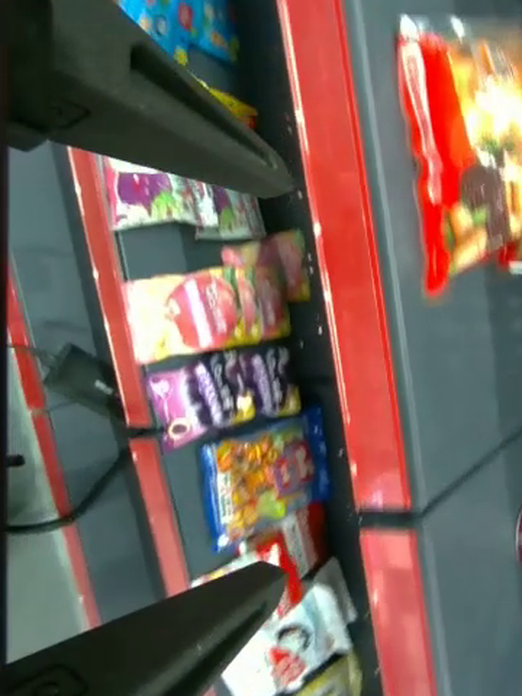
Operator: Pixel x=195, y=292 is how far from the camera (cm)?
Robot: Around 66.0 centimeters.
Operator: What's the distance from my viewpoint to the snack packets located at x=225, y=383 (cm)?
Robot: 70.8 centimeters or so.
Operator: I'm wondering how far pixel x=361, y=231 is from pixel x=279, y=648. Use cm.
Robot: Just about 70.8 centimeters.
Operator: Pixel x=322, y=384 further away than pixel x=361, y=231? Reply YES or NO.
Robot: YES
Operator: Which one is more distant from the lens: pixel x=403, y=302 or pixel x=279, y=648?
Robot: That's pixel x=279, y=648.
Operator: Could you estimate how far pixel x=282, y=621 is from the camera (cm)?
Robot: Around 74.9 centimeters.
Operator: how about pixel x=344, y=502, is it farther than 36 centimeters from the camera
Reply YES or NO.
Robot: YES
